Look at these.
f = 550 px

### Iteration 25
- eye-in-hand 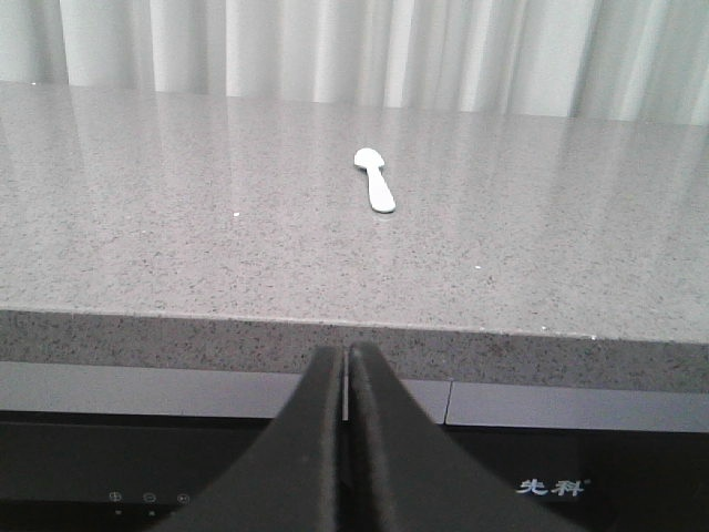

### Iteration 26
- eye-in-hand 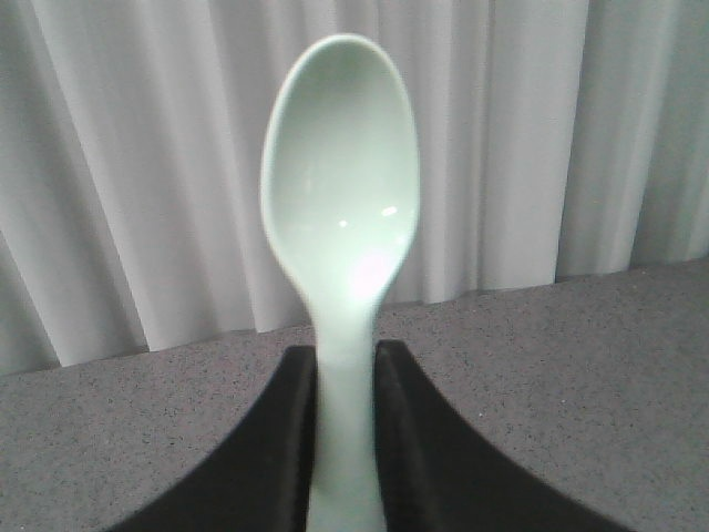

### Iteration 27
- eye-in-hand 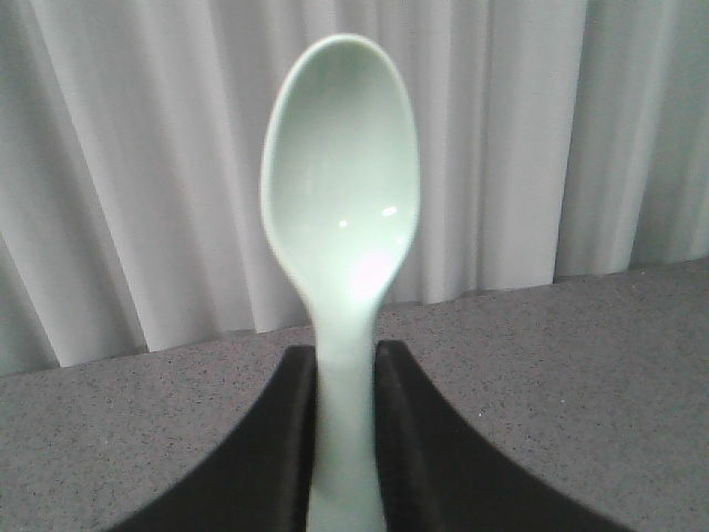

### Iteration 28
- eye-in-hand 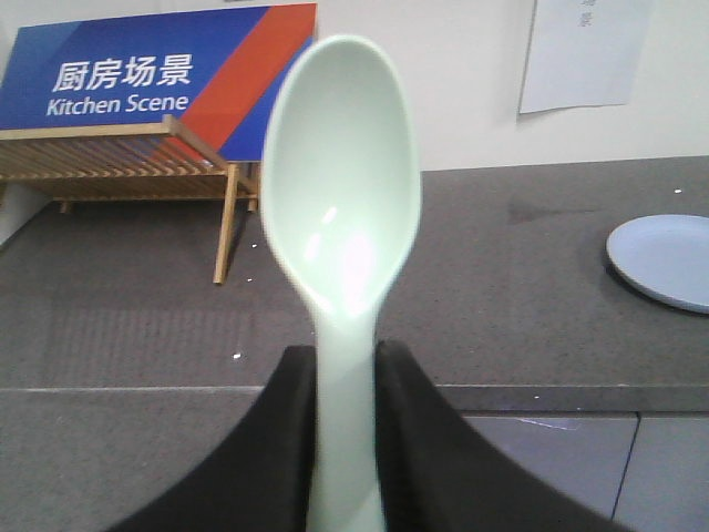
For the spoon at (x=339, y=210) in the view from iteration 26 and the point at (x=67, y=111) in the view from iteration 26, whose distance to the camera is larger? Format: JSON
{"answer": "point at (x=67, y=111) in the view from iteration 26"}
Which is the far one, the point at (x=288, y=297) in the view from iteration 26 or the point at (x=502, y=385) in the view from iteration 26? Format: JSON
{"answer": "point at (x=288, y=297) in the view from iteration 26"}
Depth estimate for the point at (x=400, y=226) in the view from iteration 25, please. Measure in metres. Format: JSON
{"answer_m": 0.469}
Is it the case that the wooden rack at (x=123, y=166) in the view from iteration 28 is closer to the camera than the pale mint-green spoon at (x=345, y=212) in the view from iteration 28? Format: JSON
{"answer": false}
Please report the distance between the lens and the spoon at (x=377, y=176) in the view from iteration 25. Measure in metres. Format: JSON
{"answer_m": 0.554}
